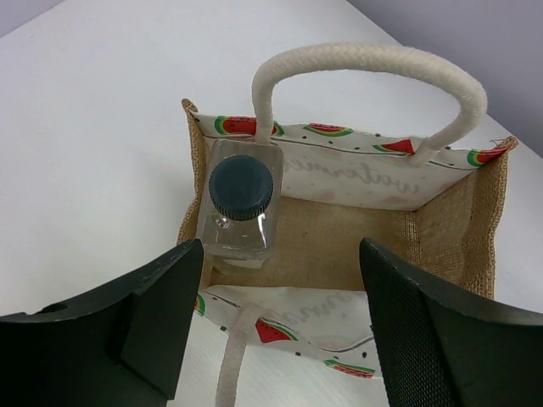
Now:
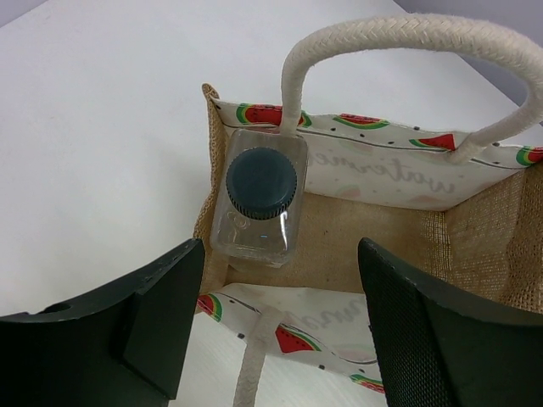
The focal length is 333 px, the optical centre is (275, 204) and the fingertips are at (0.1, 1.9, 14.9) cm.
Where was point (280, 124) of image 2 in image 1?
[255, 133]
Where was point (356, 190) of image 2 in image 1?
[331, 193]
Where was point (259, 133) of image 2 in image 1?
[237, 142]
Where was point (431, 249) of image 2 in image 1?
[404, 247]
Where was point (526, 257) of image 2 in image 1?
[477, 248]
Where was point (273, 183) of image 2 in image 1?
[251, 187]
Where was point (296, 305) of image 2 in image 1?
[278, 303]
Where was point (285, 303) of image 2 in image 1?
[267, 302]
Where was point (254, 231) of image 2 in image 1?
[236, 232]
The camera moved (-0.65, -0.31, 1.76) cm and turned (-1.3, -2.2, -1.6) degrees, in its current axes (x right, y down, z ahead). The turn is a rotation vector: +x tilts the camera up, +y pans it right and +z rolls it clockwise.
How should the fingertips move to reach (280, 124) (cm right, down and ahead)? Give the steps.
In image 1: (255, 133)
Lens distortion: small
Corrected for the turn = (255, 133) rotated by (1.3, 2.2, 1.6) degrees = (270, 125)
Disparity in x = 270 - 280 = -10 px
Pixels from centre = 270 - 275 = -5 px
Depth = (focal length * move right - pixels from centre * move ahead) / disparity = (333 * (-0.65) - (-5) * 1.76) / (-10) = (-216.45 - (-8.8)) / (-10) = -207.65 / (-10) = 20.8 cm
Right of the camera = (x - centre x) * depth / focal length = (280 - 275) * 20.8 / 333 = 0.3 cm
Down from the camera = (y - centre y) * depth / focal length = (124 - 204) * 20.8 / 333 = -5.0 cm
From the fingertips = (right, down, depth) - fingertips = (0.3, -5.0, 20.8) - (0.1, 1.9, 14.9) = (0.2, -6.9, 5.9) cm
Between the fingers? no
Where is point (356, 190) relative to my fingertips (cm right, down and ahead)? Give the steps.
In image 1: (331, 193)
Lens distortion: small
Corrected for the turn = (331, 193) rotated by (1.3, 2.2, 1.6) degrees = (345, 187)
Disparity in x = 345 - 356 = -11 px
Pixels from centre = 345 - 275 = 70 px
Depth = (focal length * move right - pixels from centre * move ahead) / disparity = (333 * (-0.65) - 70 * 1.76) / (-11) = (-216.45 - 123.2) / (-11) = -339.65 / (-11) = 30.9 cm
Right of the camera = (x - centre x) * depth / focal length = (356 - 275) * 30.9 / 333 = 7.5 cm
Down from the camera = (y - centre y) * depth / focal length = (190 - 204) * 30.9 / 333 = -1.3 cm
From the fingertips = (right, down, depth) - fingertips = (7.5, -1.3, 30.9) - (0.1, 1.9, 14.9) = (7.4, -3.2, 16.0) cm
Between the fingers? no
